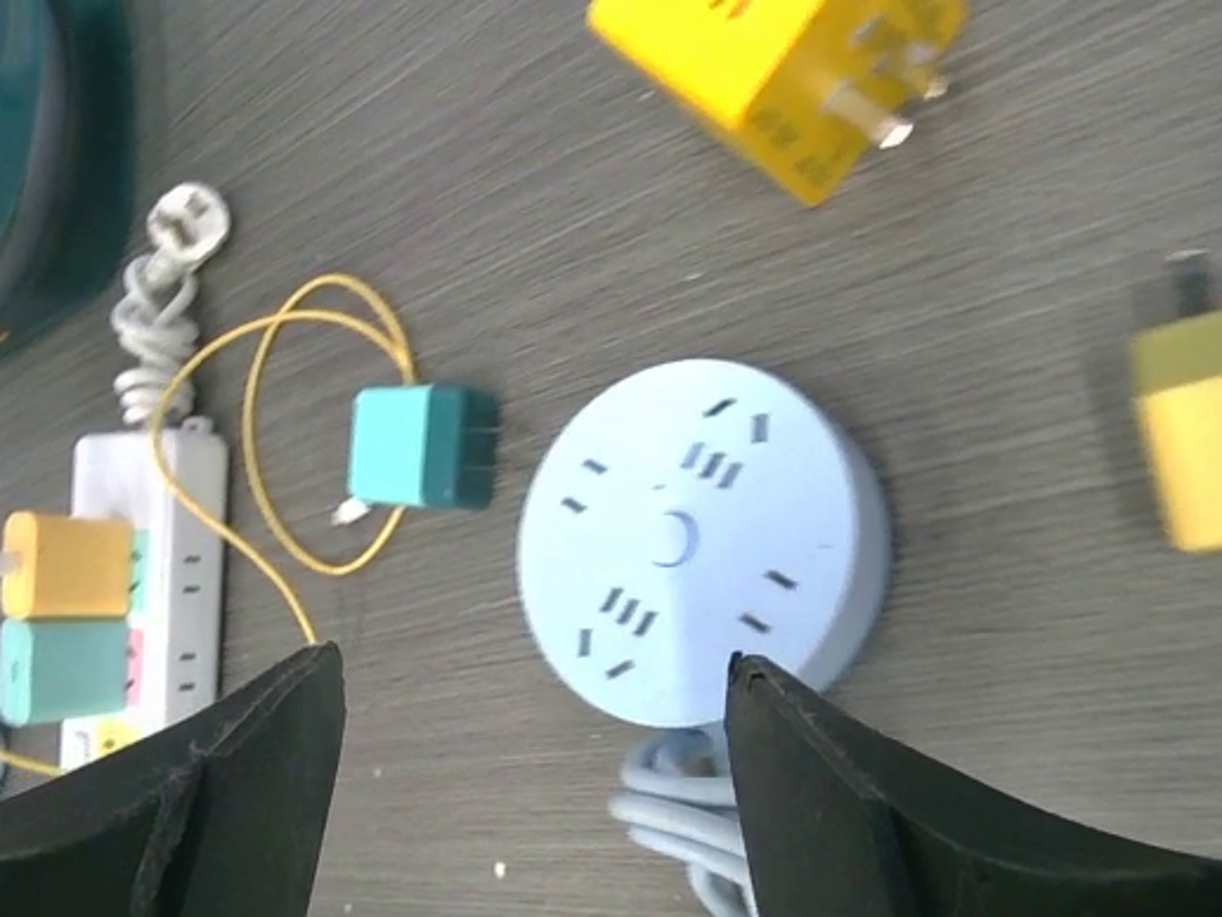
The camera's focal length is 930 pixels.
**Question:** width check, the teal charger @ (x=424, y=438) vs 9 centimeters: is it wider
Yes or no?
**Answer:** No

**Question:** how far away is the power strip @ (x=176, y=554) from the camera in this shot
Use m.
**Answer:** 0.386

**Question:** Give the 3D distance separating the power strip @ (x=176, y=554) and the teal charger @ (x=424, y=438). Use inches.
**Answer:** 5.7

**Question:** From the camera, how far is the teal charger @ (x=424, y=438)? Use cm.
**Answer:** 30.4

